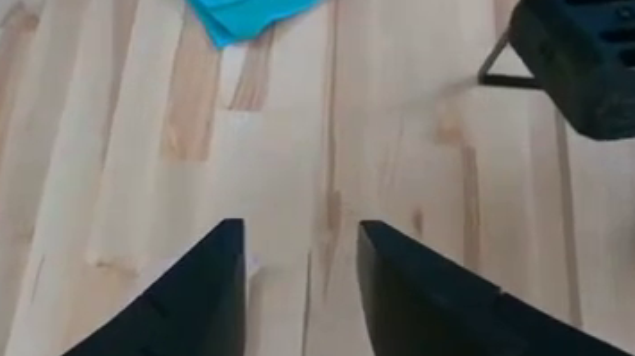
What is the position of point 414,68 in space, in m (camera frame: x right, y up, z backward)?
(0.084, 0.097, -0.520)

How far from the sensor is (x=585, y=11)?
0.167 m

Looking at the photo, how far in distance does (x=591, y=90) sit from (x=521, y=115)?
1.215 feet

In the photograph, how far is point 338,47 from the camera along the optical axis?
523mm

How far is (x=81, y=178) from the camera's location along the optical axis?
18.46 inches

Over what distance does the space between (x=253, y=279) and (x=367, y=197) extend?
0.113 meters

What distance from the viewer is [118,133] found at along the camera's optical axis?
0.484m

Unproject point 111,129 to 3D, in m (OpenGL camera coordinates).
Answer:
(-0.177, 0.042, -0.484)

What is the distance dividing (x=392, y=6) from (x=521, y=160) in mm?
179

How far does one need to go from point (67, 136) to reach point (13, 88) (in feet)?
0.238

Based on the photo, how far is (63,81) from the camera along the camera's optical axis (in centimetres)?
49.7

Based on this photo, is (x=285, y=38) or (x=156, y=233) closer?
(x=156, y=233)

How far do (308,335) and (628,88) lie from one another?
1.090 feet

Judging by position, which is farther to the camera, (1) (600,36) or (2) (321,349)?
(2) (321,349)

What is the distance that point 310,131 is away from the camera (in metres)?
0.494

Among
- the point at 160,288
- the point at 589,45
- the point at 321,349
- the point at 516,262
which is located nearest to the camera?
the point at 160,288

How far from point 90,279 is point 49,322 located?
43mm

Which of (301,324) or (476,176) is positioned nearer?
(301,324)

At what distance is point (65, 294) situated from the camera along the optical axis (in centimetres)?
43.9

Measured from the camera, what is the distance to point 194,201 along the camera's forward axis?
0.469 m

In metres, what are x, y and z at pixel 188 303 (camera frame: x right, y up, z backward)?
(-0.016, -0.015, -0.070)

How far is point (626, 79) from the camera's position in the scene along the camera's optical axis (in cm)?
15.2

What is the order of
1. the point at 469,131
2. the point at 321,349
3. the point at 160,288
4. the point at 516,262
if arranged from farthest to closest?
the point at 469,131, the point at 516,262, the point at 321,349, the point at 160,288
